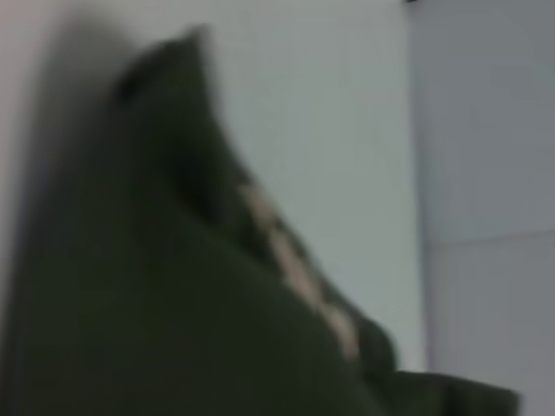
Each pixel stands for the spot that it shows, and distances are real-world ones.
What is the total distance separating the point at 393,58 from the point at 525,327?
0.344 m

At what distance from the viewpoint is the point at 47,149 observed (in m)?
0.213

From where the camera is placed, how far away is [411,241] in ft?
3.031

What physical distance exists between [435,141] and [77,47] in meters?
0.905

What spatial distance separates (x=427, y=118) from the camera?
1.120 metres

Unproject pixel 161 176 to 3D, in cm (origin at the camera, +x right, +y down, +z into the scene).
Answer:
(-3.2, -0.9, 22.9)

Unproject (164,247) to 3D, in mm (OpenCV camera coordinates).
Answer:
(-31, 11, 222)

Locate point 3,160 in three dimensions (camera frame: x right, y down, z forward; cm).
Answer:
(-6.5, -1.1, 19.3)

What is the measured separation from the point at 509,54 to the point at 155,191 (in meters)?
0.983

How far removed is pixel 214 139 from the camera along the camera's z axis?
0.237 m

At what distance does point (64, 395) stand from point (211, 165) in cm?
8.0

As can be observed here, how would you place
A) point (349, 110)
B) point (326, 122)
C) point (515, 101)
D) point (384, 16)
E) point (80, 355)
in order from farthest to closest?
point (515, 101), point (384, 16), point (349, 110), point (326, 122), point (80, 355)

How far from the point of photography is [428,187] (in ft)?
3.519

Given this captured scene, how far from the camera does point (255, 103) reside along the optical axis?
40.7 cm

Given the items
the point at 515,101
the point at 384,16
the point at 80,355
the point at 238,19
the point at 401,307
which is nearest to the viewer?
the point at 80,355

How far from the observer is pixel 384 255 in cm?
73.1

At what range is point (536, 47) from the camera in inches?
44.02

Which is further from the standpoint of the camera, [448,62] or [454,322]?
[448,62]

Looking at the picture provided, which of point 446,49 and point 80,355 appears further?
point 446,49

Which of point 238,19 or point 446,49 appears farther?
point 446,49

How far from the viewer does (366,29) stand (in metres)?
0.802

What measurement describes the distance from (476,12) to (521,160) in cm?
24.4

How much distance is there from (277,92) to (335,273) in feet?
0.455
